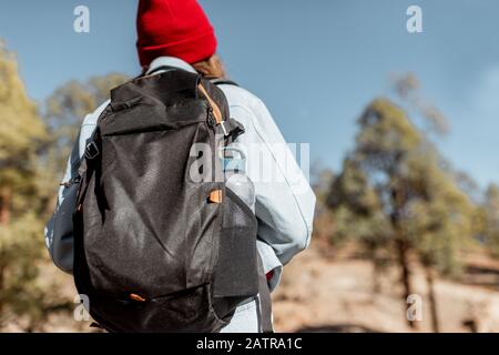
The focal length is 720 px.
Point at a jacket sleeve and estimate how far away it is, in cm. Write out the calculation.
Pixel: (275, 186)
Edge pixels: (255, 100), (277, 280)
Apparent size = √((277 − 255)² + (280 − 100)²) = 181 px
True size ≈ 35.6 cm
Distance from the camera = focal length × true size / apparent size = 720 × 35.6 / 181 = 141.6 cm
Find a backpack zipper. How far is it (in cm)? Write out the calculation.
Pixel: (212, 105)
Edge pixels: (200, 83), (221, 122)
Apparent size = √((221 − 200)² + (122 − 83)²) = 44 px
True size ≈ 8.4 cm
Distance from the camera = focal length × true size / apparent size = 720 × 8.4 / 44 = 137.5 cm
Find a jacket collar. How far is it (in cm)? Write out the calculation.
Pixel: (170, 63)
Edge pixels: (151, 62), (193, 68)
Apparent size = √((193 − 151)² + (68 − 62)²) = 42 px
True size ≈ 8.9 cm
Distance from the camera = focal length × true size / apparent size = 720 × 8.9 / 42 = 152.6 cm
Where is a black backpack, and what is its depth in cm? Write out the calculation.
Pixel: (162, 212)
Edge pixels: (162, 68), (166, 330)
Apparent size = √((166 − 162)² + (330 − 68)²) = 262 px
True size ≈ 47.7 cm
Distance from the camera = focal length × true size / apparent size = 720 × 47.7 / 262 = 131.1 cm
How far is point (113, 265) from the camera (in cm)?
128.5
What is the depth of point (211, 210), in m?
1.31
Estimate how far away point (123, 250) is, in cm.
128.4
